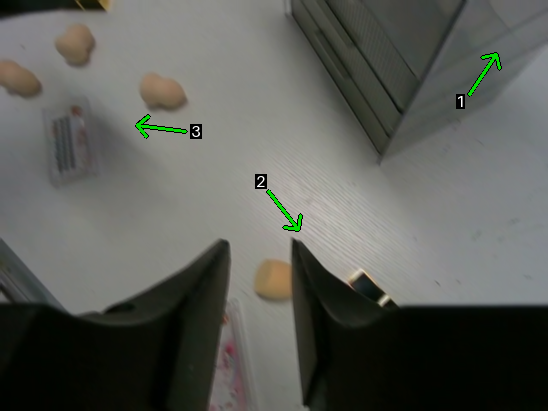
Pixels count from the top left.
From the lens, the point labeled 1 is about 25.9 centimeters away.
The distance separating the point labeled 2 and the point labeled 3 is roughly 25.8 centimeters.
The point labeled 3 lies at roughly 44.6 centimeters from the camera.
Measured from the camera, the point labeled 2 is 39.0 centimeters away.
